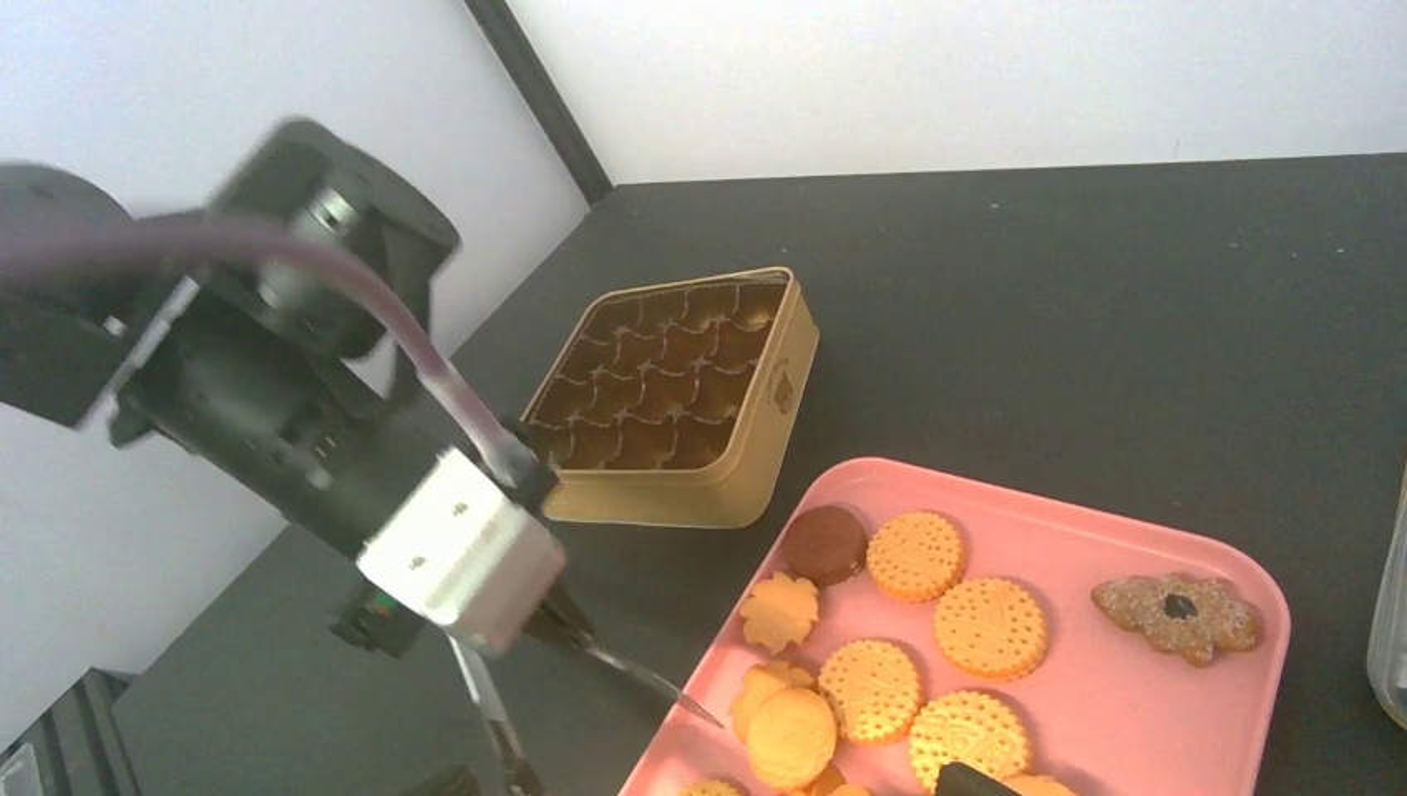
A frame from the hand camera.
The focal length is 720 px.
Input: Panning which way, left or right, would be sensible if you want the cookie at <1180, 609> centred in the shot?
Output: right
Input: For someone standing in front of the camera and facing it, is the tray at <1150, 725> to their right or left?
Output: left
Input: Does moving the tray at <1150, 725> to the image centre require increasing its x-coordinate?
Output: no
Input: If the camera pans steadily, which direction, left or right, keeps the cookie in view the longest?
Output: right
